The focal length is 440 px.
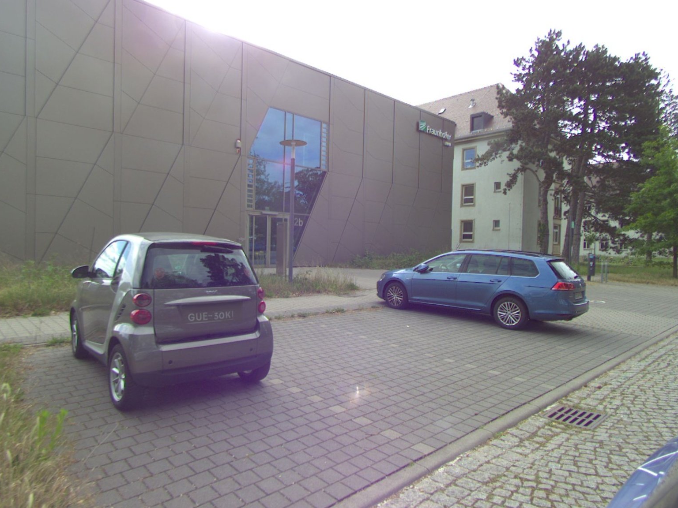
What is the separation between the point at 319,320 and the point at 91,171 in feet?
37.0

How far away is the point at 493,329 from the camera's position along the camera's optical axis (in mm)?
8581

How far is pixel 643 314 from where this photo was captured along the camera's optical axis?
11686 mm

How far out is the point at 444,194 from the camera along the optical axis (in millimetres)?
31041

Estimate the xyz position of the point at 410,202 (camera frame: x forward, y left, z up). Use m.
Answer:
(28.44, -4.51, 3.15)

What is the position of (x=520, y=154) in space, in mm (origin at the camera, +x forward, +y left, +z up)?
(33449, -13181, 7063)

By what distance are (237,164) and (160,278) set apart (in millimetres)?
16135

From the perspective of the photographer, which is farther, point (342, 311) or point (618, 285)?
point (618, 285)

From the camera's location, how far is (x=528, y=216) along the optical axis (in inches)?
1619

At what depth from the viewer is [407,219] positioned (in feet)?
92.9

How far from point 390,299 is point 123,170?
441 inches

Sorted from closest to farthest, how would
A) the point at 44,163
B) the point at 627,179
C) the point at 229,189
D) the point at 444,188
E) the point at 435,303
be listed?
1. the point at 435,303
2. the point at 44,163
3. the point at 229,189
4. the point at 444,188
5. the point at 627,179

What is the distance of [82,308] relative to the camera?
4.91m

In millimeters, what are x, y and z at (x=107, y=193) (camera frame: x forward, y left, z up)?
(15183, 8381, 2103)

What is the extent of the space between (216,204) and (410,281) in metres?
11.0

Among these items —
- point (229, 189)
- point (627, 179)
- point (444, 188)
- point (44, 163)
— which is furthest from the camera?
point (627, 179)

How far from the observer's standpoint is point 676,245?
24.2 m

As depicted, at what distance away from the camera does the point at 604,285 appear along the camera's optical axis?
19934 millimetres

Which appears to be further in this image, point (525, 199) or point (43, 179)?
point (525, 199)

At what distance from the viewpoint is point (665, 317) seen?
37.5 feet

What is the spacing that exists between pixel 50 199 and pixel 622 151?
4211 cm

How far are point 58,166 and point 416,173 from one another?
2075 cm
